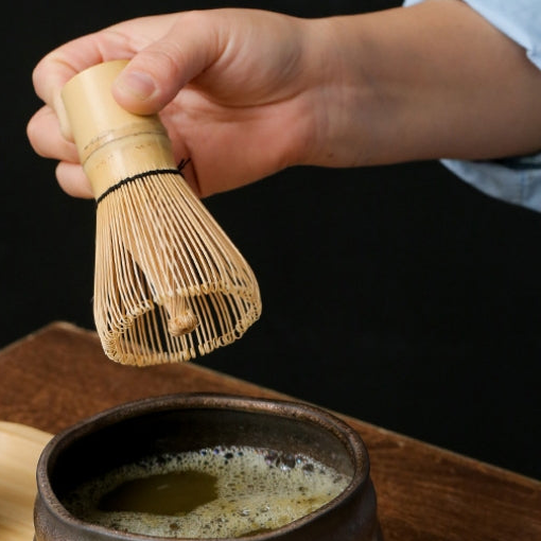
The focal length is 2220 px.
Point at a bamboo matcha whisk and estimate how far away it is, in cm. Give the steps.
Position in the image: (153, 237)
Edges: (89, 69), (195, 355)
Span in pixels = sqrt((195 - 89)^2 + (355 - 69)^2) = 305 px
Physical span: about 10.5 cm
Depth = focal length * physical span / span in pixels = 2220 * 10.5 / 305 = 76.4 cm
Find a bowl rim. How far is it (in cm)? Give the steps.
Position in the image: (188, 404)
Edges: (35, 474), (366, 449)
Span in pixels = sqrt((366 - 35)^2 + (474 - 449)^2) = 332 px
Physical span: about 11.6 cm
Depth = focal length * physical span / span in pixels = 2220 * 11.6 / 332 = 77.6 cm
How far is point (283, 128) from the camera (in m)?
0.960
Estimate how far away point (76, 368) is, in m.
1.011
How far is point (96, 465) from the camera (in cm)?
79.2
